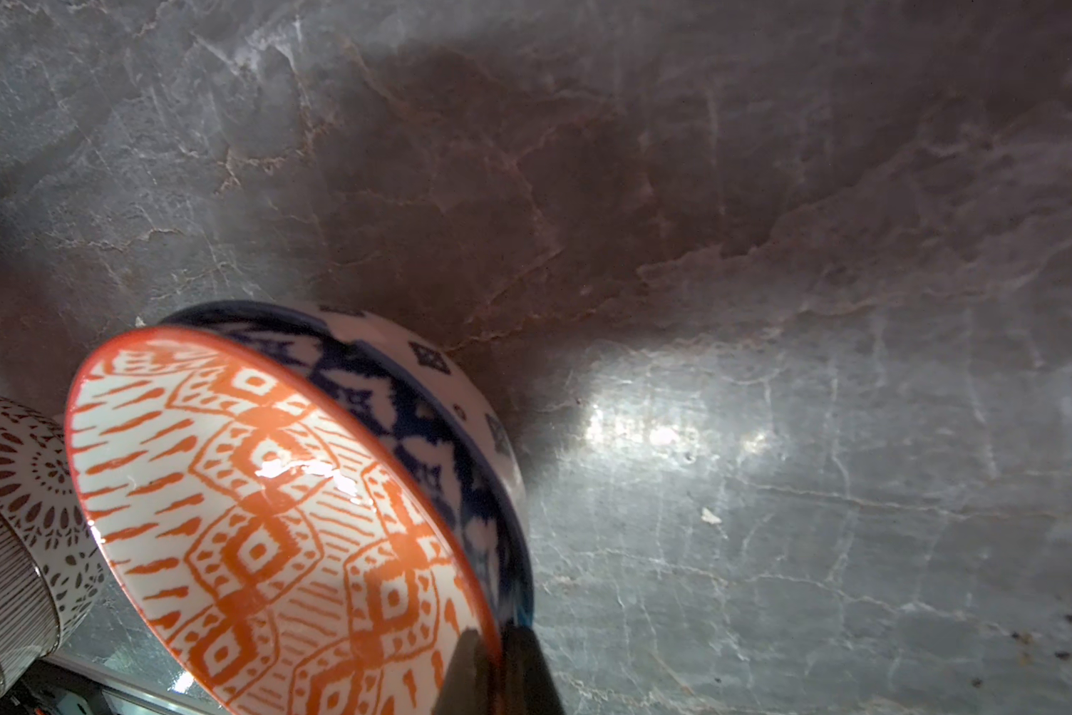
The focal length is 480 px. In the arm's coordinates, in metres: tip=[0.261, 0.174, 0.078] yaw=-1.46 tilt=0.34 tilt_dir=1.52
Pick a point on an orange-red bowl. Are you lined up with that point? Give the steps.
Orange-red bowl: at (274, 528)
Where the gripper would land: (565, 465)
Offset right in the image ~ -0.086 m
Offset up in the image ~ -0.018 m
Image right, in the arm's axes = (cos(yaw), sin(yaw)) = (cos(-1.46), sin(-1.46)) = (0.111, -0.994)
Image up, in the arm's axes = (-sin(yaw), cos(yaw)) = (0.994, 0.111)
Move = offset right * image right + offset up * image up = -0.086 * (0.111, -0.994) + (-0.018) * (0.994, 0.111) = (-0.027, 0.083) m
Goal = tip + move = (0.261, 0.174) + (-0.027, 0.083) = (0.234, 0.257) m
Distance to move = sqrt((-0.027)**2 + 0.083**2) = 0.087 m
Lined up (within 0.02 m)? 0.087 >= 0.02, so no
